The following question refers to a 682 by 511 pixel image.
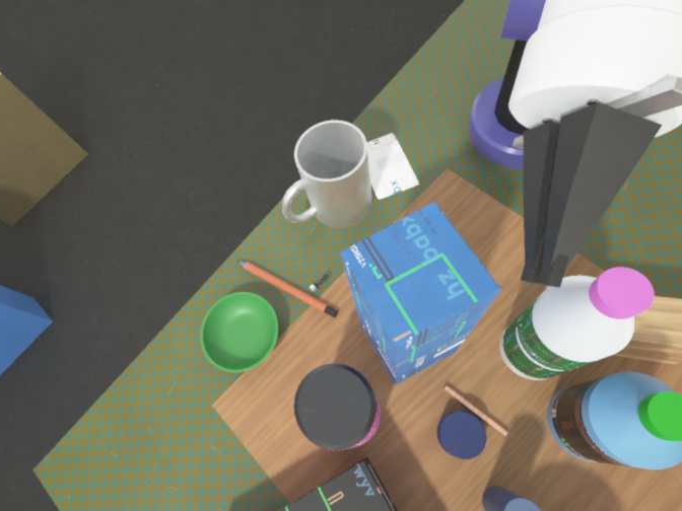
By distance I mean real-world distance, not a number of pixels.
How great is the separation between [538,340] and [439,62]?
425 mm

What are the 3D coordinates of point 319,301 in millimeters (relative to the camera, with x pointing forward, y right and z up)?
(497, -26, -53)

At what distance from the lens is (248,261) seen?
1.756 feet

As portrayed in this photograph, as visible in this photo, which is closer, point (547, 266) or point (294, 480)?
point (547, 266)

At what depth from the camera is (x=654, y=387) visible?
13.11 inches

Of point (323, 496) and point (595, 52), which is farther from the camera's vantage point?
point (323, 496)

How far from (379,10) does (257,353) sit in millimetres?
1763

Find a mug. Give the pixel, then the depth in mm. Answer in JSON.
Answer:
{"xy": [327, 161], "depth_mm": 528}

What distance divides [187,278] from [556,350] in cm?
130.8

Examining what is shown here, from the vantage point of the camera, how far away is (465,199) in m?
0.535

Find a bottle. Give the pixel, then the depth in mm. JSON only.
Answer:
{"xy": [624, 421], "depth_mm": 325}

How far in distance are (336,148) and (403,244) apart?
0.255 meters

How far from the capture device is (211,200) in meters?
1.562

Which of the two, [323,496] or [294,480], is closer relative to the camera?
[323,496]

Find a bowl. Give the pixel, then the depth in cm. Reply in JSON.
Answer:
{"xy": [239, 332], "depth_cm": 49.7}

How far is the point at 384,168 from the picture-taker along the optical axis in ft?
1.846

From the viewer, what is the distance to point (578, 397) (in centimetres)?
37.2

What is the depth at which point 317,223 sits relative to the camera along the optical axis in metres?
0.545

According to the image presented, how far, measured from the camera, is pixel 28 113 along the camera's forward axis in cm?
144.0

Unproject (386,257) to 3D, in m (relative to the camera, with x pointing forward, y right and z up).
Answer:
(0.285, 0.028, -0.001)
